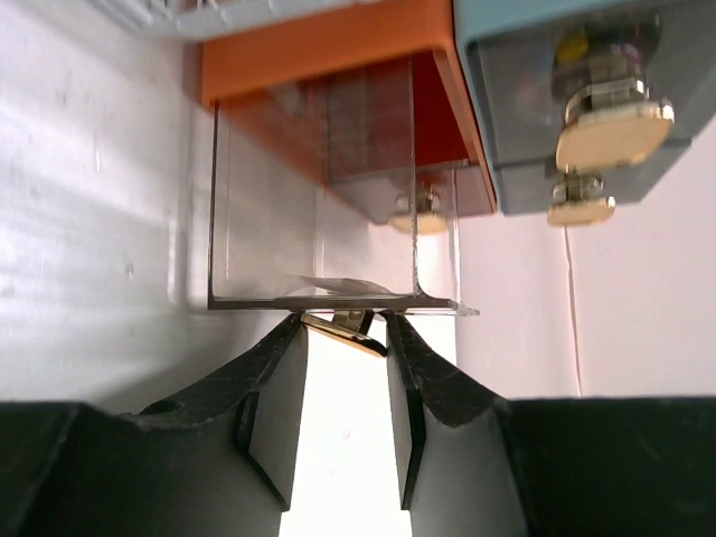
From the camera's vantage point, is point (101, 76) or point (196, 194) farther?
point (196, 194)

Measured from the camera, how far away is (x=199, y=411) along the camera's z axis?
0.07m

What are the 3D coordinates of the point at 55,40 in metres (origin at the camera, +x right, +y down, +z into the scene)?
(-0.064, -0.049, 0.091)

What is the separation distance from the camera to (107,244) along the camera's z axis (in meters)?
0.10

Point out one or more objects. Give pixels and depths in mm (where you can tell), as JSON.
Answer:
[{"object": "desk", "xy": [101, 224], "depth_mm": 98}, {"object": "teal box", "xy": [582, 67], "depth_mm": 110}, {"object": "clear drawer", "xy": [324, 224]}]

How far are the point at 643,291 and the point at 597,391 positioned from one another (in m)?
0.13

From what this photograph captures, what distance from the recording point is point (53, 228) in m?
0.09

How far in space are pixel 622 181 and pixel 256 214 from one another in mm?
159

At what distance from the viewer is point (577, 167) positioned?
0.14 meters

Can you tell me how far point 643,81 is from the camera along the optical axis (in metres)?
0.12

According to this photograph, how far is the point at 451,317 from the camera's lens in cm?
53.9

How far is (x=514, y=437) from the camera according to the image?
32mm

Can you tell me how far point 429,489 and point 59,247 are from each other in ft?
0.28

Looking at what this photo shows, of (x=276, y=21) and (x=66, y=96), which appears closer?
(x=66, y=96)

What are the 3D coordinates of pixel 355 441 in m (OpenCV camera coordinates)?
(-0.003, 0.087, 0.228)

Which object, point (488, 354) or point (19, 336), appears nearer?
point (19, 336)

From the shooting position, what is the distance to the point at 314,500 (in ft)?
0.60

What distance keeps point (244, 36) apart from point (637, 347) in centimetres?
53.5
